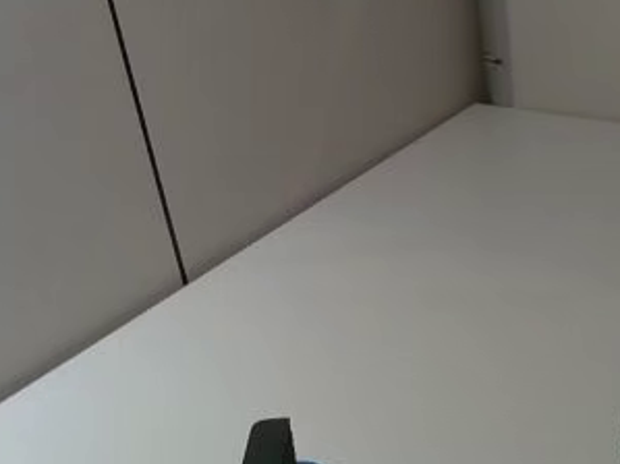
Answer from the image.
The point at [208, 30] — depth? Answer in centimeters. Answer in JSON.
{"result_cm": 61}
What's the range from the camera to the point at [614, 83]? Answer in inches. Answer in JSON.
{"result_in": 30}
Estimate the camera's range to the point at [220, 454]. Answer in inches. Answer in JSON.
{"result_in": 18}
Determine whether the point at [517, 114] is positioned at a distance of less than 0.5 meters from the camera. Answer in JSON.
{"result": false}
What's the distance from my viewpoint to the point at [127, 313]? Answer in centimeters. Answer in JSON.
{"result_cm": 61}
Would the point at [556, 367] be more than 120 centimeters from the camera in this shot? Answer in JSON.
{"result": false}
